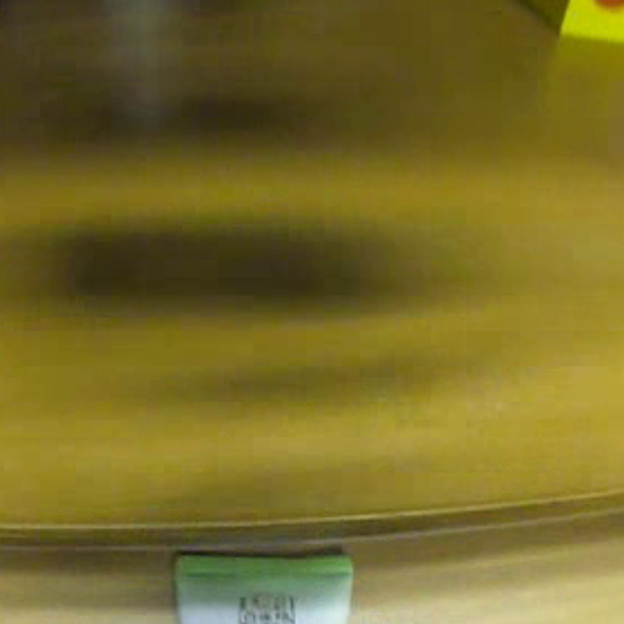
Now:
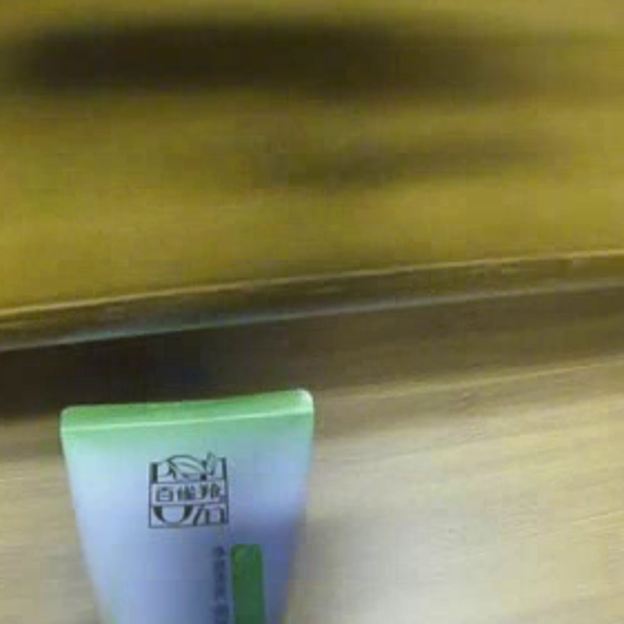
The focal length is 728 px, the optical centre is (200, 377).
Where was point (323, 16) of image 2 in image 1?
[411, 224]
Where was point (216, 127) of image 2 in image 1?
[317, 331]
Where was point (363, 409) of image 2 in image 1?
[400, 583]
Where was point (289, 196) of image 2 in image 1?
[381, 402]
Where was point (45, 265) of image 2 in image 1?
[158, 450]
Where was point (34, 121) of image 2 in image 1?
[149, 307]
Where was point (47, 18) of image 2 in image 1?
[159, 203]
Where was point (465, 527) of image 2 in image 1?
out of view
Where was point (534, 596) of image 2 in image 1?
out of view
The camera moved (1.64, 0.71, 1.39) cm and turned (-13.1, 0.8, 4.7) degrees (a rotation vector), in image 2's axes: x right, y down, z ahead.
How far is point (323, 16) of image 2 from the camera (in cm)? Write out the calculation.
Match in image 1: (411, 224)
Lens distortion: too large to triangulate
Depth ≈ 13.7 cm
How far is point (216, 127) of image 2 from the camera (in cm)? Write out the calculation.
Match in image 1: (317, 331)
Lens distortion: too large to triangulate
Depth ≈ 12.7 cm
